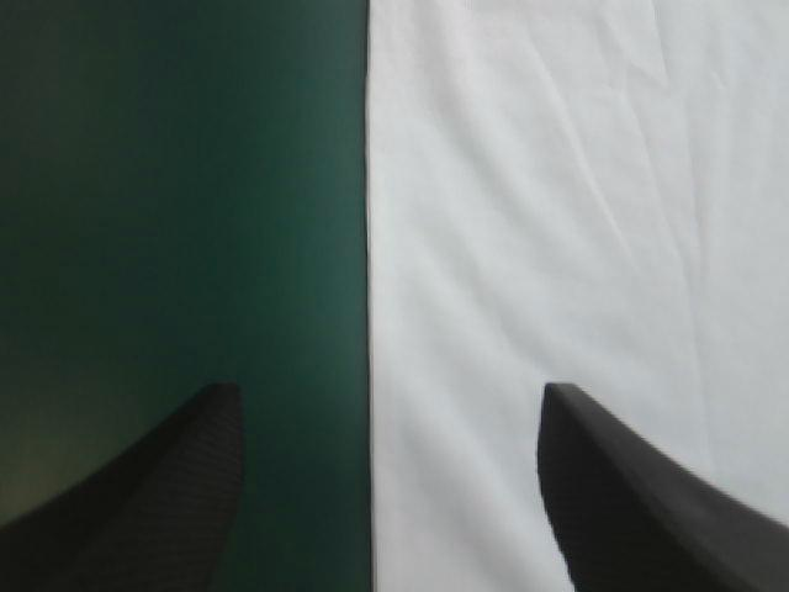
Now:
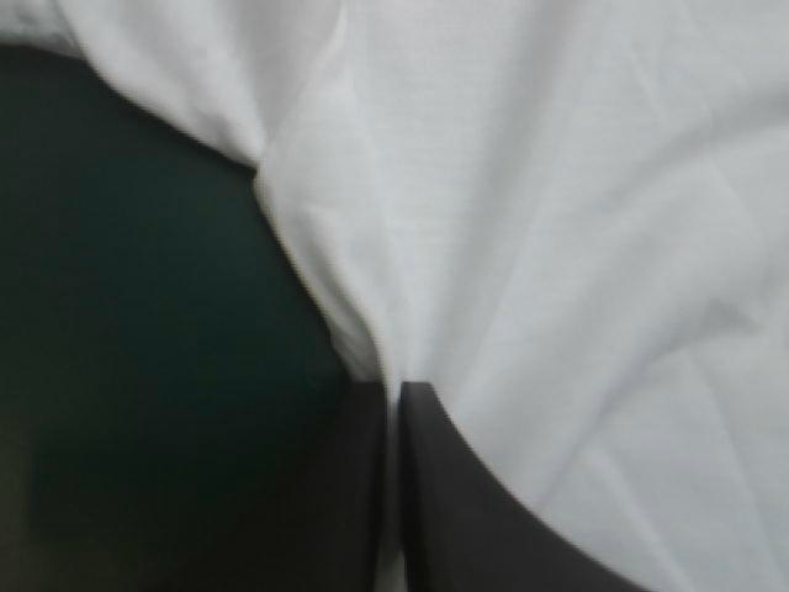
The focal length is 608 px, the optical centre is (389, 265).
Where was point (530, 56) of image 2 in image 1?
out of view
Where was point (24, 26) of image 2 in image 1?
out of view
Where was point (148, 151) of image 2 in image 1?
out of view
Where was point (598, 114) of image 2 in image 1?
out of view
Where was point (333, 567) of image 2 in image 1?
on the gripper
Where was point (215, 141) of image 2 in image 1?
out of view
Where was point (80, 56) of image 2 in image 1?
out of view
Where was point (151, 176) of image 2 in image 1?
out of view
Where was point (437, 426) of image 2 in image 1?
on the gripper
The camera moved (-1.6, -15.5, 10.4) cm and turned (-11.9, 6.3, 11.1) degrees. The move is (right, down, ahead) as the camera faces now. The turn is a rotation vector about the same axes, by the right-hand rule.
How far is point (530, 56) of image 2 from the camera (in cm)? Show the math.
Same point in image 1: out of view, so can't triangulate
Depth ≈ 13.9 cm
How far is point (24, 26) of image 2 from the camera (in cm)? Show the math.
Same point in image 1: out of view, so can't triangulate
Depth ≈ 11.7 cm
